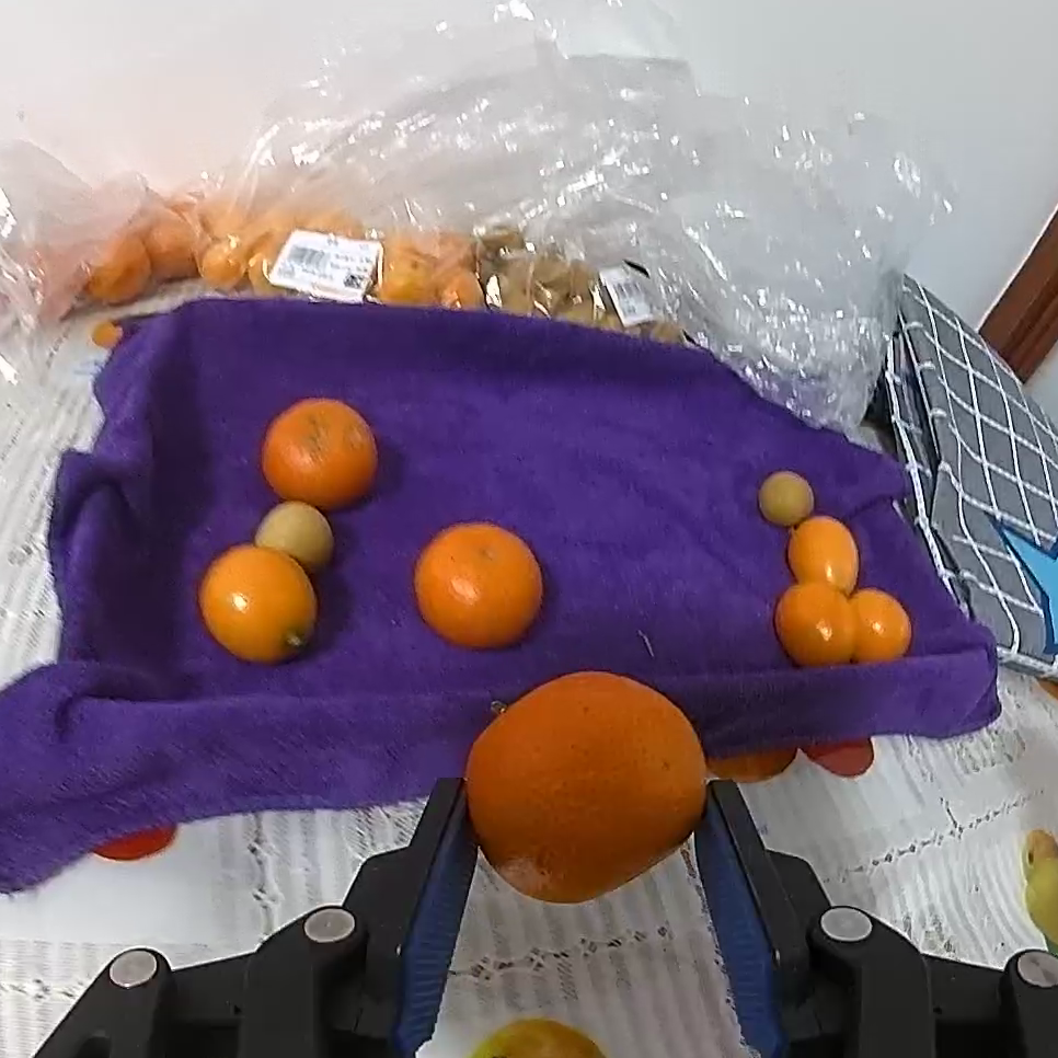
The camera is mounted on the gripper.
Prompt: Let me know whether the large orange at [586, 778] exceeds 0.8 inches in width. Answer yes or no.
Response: Yes.

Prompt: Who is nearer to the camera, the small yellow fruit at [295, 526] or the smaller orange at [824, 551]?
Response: Comparing how far the small yellow fruit at [295, 526] and the smaller orange at [824, 551] are from the camera, the nearer is the small yellow fruit.

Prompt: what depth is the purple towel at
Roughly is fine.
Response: The range from the camera to the purple towel is 12 inches.

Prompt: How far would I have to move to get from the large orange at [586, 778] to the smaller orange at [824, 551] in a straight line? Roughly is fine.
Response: The segment joining the large orange at [586, 778] and the smaller orange at [824, 551] has a length of 8 inches.

